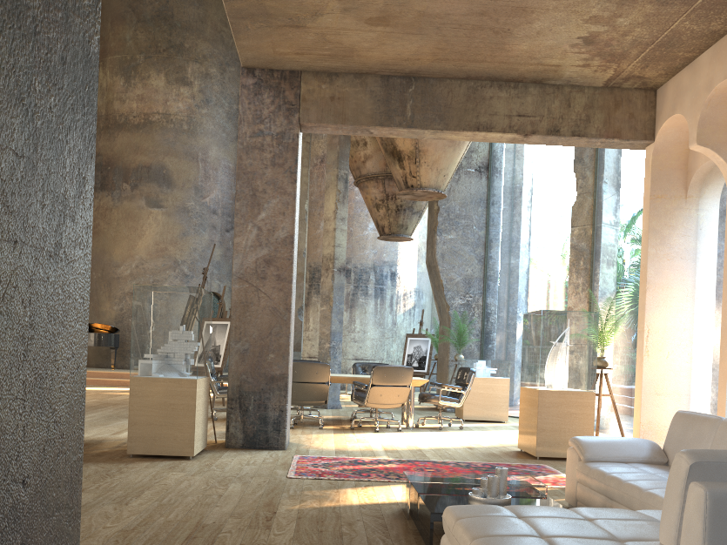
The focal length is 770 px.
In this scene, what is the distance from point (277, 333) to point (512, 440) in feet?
12.0

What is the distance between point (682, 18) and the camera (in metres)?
6.55

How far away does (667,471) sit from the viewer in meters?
4.56

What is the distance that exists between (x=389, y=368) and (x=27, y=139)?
29.6 feet

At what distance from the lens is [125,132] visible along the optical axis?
2154cm

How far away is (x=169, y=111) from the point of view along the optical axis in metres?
21.6

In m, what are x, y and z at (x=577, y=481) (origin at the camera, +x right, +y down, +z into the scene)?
(1.43, 1.39, 5.00)

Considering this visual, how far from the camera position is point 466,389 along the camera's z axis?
34.9ft

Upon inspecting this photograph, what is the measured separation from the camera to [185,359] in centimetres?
2779

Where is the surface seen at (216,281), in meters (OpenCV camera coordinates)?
(-4.19, 0.27, 21.85)

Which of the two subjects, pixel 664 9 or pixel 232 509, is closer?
pixel 232 509

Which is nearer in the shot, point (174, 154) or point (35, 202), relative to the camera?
point (35, 202)

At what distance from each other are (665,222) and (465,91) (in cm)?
248

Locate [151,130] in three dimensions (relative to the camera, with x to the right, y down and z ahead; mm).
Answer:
(-5806, -3865, 21474)

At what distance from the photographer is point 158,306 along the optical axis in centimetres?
4502

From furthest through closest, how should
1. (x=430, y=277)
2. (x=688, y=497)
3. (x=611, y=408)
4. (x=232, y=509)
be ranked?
(x=611, y=408) > (x=430, y=277) > (x=232, y=509) > (x=688, y=497)

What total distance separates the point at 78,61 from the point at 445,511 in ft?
8.75

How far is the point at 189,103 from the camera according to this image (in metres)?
21.8

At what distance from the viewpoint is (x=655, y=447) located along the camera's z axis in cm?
500

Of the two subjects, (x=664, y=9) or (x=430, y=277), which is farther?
(x=430, y=277)

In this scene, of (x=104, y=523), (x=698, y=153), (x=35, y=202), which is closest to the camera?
(x=35, y=202)

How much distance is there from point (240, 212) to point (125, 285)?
14270 mm

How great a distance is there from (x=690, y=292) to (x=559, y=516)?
566 centimetres
